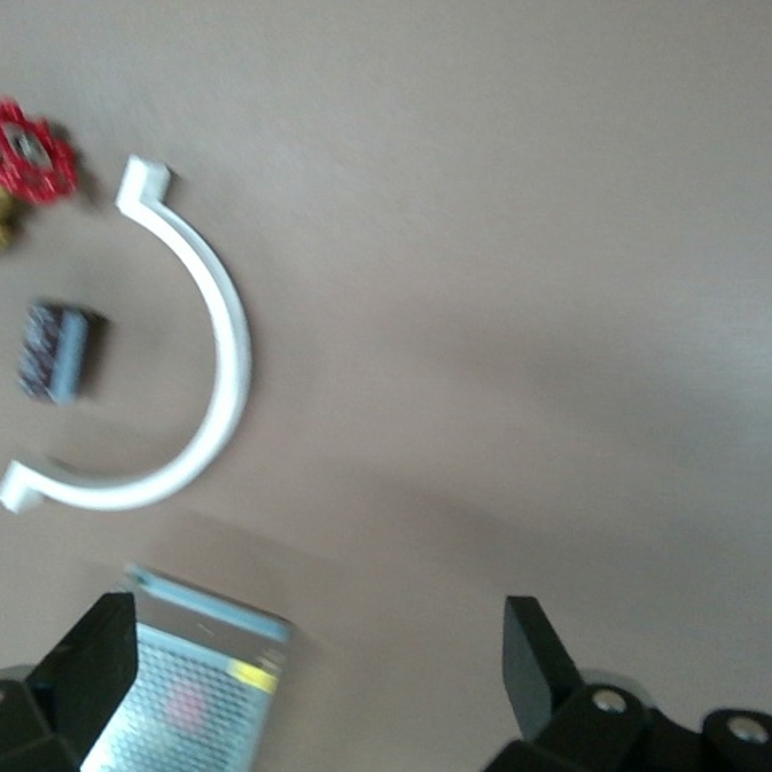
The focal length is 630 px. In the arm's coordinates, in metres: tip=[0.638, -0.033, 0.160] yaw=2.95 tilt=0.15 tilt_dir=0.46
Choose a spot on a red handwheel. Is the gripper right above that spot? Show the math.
Red handwheel: at (16, 148)
Going straight down, the gripper lands at: (376, 456)
Error right in the picture: about -0.157 m
Error up in the picture: about 0.152 m
Picture right, in the arm's axes = (cos(yaw), sin(yaw)) = (cos(2.95), sin(2.95)) = (-0.982, 0.190)
Picture up, in the arm's axes = (-sin(yaw), cos(yaw)) = (-0.190, -0.982)
Move = error right * picture right + error up * picture up = -0.157 * (-0.982, 0.190) + 0.152 * (-0.190, -0.982) = (0.125, -0.179) m
Target = tip + move = (0.638, -0.033) + (0.125, -0.179) = (0.763, -0.212) m
Distance to move = sqrt(0.125^2 + (-0.179)^2) = 0.218 m
Lined up (within 0.02 m)? 0.218 >= 0.02, so no
